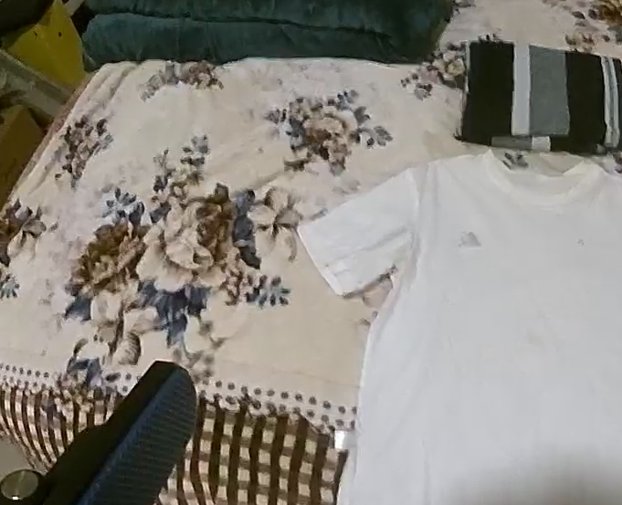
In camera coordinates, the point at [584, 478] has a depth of 60 centimetres.
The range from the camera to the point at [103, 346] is 83 centimetres.
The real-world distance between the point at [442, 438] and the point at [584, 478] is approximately 19 centimetres.
